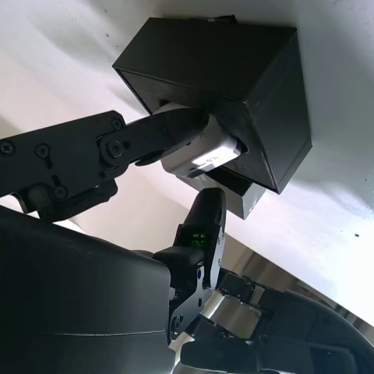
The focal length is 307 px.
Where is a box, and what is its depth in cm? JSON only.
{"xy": [257, 86], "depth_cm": 12.1}
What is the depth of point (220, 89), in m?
0.127
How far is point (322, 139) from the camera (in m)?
0.180
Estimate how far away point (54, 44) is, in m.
0.370
